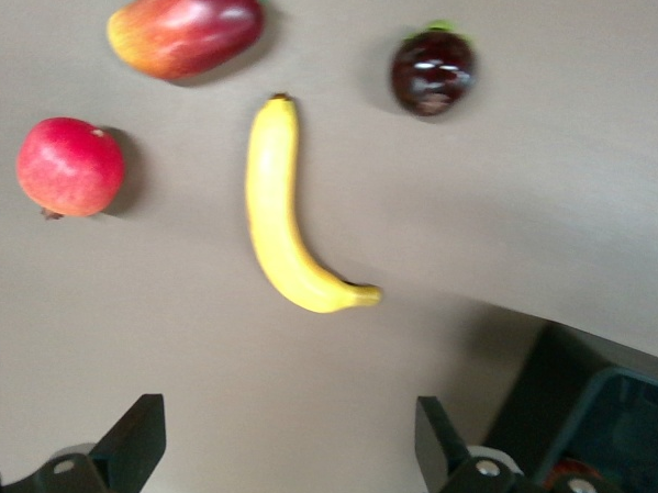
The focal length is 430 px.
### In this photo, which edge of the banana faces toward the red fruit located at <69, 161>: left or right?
left

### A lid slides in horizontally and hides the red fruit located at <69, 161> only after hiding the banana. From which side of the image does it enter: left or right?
right

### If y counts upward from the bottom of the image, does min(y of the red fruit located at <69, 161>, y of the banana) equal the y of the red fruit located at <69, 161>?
no

